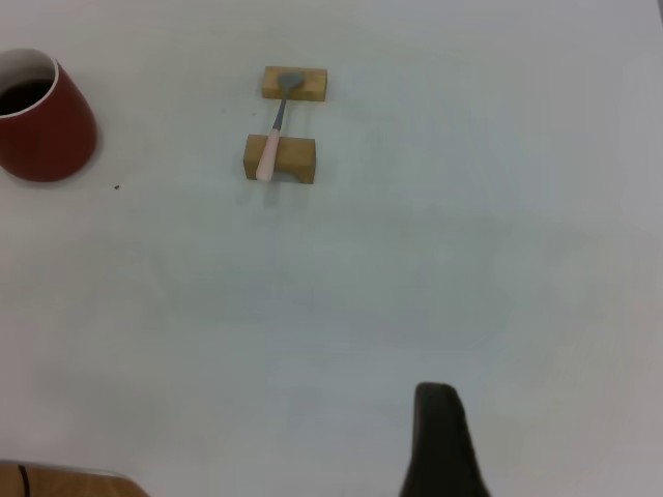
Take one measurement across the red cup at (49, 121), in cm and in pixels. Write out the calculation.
True size ≈ 10.6 cm
Edges: (49, 56), (49, 181)
Apparent size = 181 - 56 = 125 px
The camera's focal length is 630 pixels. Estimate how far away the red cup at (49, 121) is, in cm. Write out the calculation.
Distance = focal length · true size / apparent size = 630 · 10.6 / 125 = 53.4 cm
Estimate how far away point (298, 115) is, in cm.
60.2
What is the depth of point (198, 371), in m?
0.482
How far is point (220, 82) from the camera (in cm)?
62.1
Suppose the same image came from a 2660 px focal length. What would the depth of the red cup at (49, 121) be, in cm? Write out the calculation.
Distance = focal length · true size / apparent size = 2660 · 10.6 / 125 = 225.6 cm
